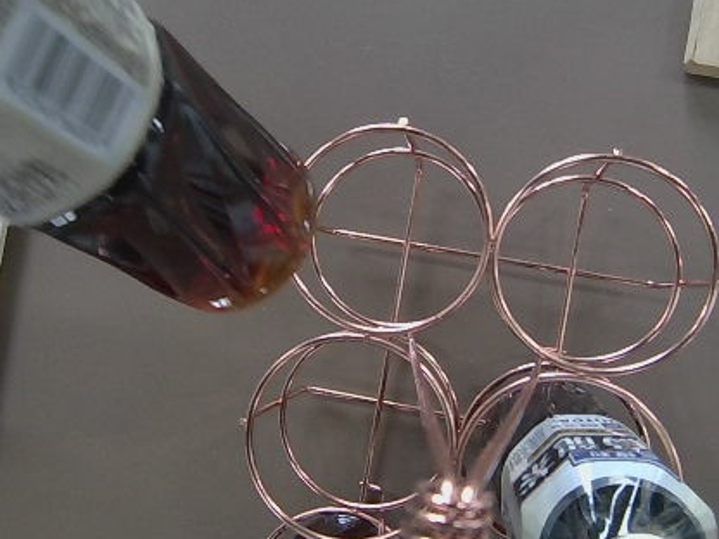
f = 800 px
Input: Could you estimate how far the point at (714, 221) is from the camera? In metres, please.
Output: 0.44
Input: The point at (403, 441) — depth? In metres, please.
Output: 0.44
Input: In this image, which is closer: the point at (645, 332) or the point at (156, 187)?
Output: point at (156, 187)
Input: Tell me the distance from the viewpoint to the point at (697, 422). In metres, please.
Output: 0.43
Input: Need depth of the point at (640, 166) from the camera. In metres, please.
Output: 0.44
Input: What depth would a depth sensor at the camera report for the point at (92, 235)? In metres, please.
Output: 0.21
Input: Let me check the distance from the point at (697, 422) to the point at (640, 166). In metres, please.
Output: 0.14
